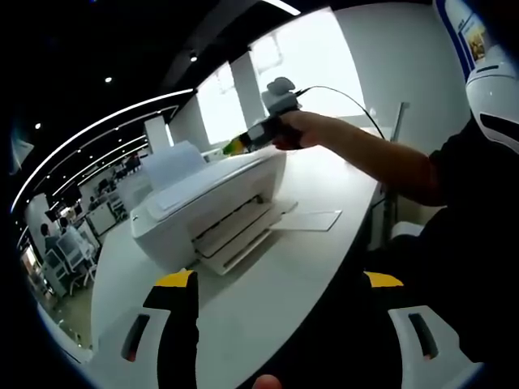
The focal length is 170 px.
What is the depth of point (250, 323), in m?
0.190
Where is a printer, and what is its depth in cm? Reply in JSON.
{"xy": [209, 218], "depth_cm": 32.3}
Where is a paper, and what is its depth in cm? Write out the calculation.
Position in the image: (294, 220)
Edge pixels: (275, 223), (335, 220)
Size in pixels = √((335 - 275)² + (223 - 220)²) = 60 px
Physical size ≈ 13.4 cm
Depth = focal length · physical size / size in pixels = 170 · 13.4 / 60 = 38.0 cm
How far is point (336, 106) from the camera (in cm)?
202.3
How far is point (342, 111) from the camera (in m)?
2.003
